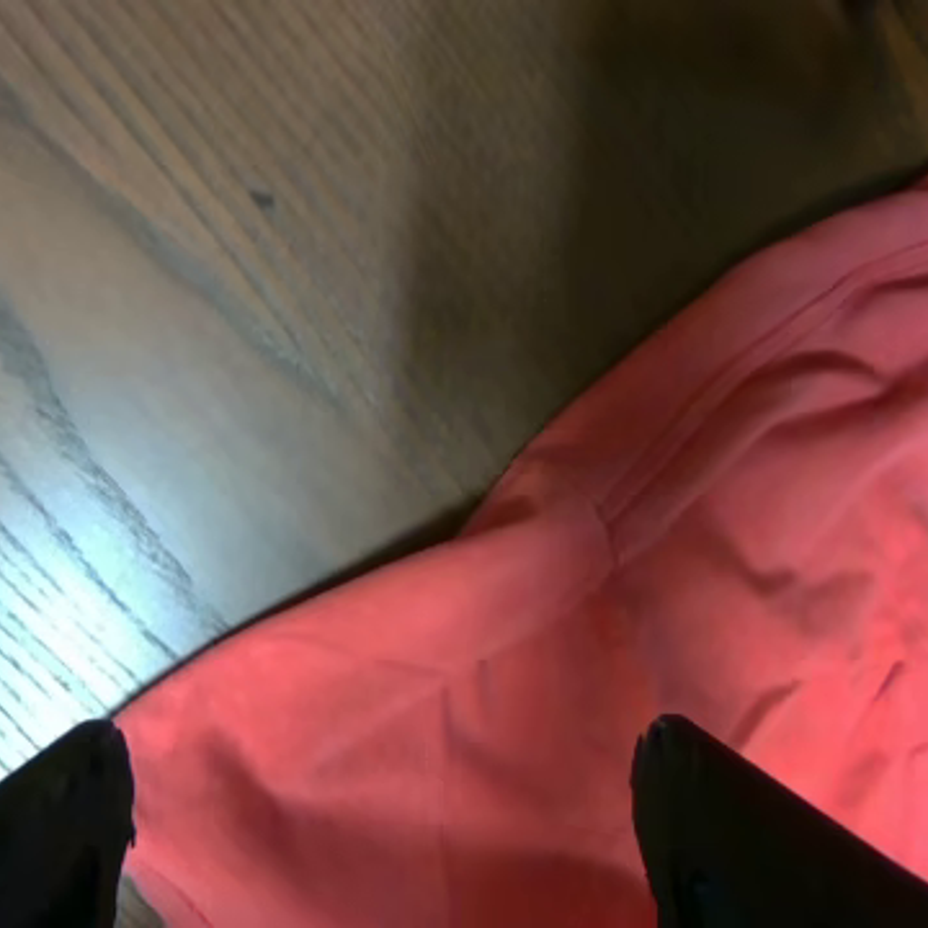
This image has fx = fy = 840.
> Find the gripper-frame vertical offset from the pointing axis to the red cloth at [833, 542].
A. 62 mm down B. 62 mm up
A. 62 mm down
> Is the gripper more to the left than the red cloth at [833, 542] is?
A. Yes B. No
A. Yes
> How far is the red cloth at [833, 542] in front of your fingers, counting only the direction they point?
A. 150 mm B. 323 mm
A. 150 mm
